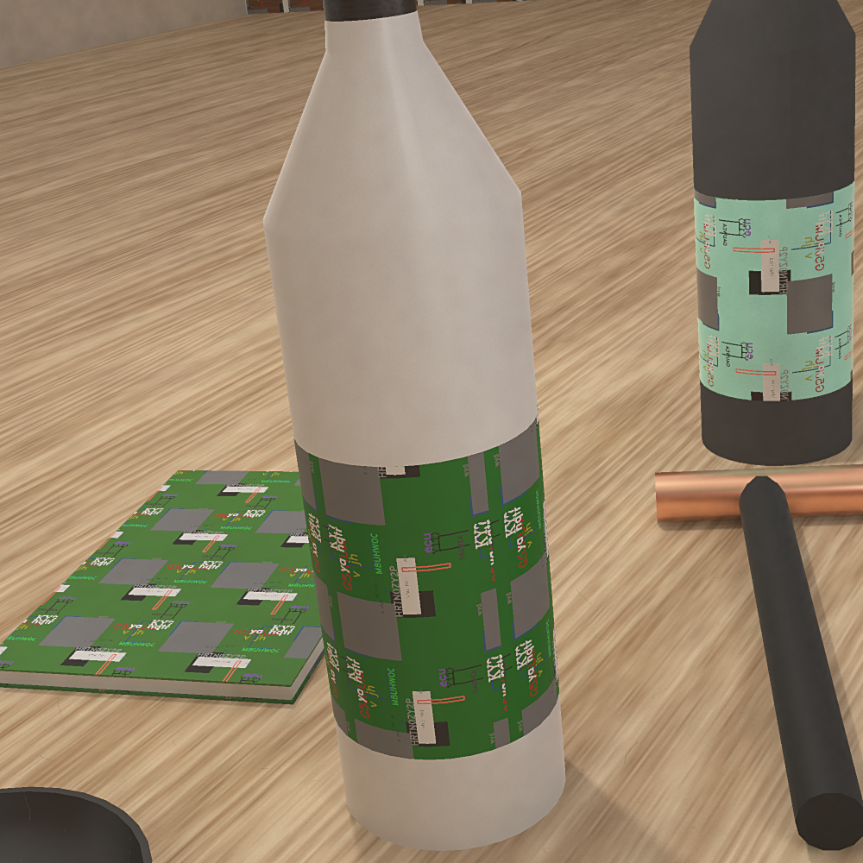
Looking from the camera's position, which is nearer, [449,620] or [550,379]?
[449,620]

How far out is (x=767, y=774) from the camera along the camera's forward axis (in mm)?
553

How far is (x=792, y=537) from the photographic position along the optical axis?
27.17 inches

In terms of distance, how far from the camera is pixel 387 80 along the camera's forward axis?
45.0 cm

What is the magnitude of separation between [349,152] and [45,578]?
0.413 meters

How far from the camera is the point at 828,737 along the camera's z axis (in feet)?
1.735

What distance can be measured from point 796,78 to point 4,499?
1.734 feet

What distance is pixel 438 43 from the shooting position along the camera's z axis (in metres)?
2.977

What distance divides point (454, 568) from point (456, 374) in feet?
0.227

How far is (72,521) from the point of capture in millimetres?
847

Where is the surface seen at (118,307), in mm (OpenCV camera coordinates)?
(-281, -111, 1285)

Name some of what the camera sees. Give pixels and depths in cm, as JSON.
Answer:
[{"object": "bottle", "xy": [418, 442], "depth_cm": 47.0}]

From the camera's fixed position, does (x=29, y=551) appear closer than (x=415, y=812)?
No

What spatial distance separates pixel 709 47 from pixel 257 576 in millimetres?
366

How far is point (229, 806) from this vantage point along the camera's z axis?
1.865 ft

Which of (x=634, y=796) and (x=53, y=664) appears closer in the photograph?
(x=634, y=796)

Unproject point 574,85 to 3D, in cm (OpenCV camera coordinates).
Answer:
(22.5, -54.6, 225.7)

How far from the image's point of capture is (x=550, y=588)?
52.9cm
